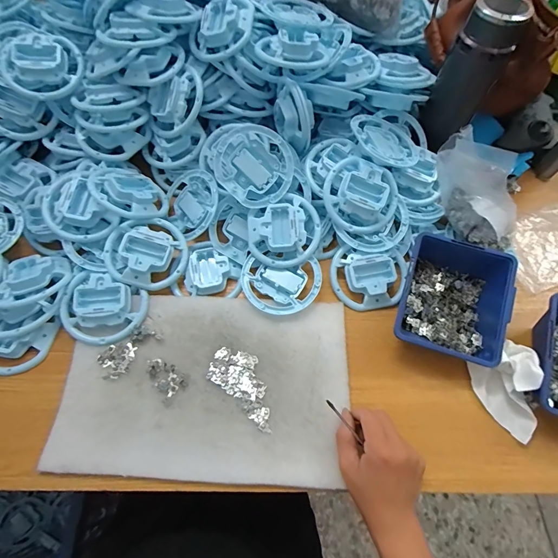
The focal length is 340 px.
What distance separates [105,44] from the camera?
450mm

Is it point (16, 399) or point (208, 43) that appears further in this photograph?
point (208, 43)

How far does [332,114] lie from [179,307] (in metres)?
0.376

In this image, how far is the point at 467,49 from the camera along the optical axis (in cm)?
42.6

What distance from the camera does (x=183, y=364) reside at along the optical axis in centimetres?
40.6

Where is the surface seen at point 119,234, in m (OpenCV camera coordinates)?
(-0.213, -0.060, 0.452)

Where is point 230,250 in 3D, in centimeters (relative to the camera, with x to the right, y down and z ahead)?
(-6.8, -4.1, 47.1)

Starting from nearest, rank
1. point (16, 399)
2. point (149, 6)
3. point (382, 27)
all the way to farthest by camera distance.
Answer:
1. point (16, 399)
2. point (149, 6)
3. point (382, 27)

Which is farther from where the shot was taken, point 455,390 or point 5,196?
point 5,196

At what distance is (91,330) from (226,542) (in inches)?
12.87

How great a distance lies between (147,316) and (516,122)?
63.1 centimetres

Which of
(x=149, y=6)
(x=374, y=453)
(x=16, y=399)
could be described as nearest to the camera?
(x=374, y=453)

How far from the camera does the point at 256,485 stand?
355mm

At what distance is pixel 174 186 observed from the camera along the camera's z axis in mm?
511

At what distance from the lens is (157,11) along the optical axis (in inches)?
17.72

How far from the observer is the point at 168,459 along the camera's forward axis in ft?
1.192

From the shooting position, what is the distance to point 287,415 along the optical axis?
1.265 ft

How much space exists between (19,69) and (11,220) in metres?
0.203

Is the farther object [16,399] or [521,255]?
[521,255]

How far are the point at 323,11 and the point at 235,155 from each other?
0.269 meters

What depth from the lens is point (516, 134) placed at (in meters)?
0.534

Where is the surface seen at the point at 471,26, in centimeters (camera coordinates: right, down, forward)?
(23.4, -30.8, 41.0)

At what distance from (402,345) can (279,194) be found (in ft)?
0.851
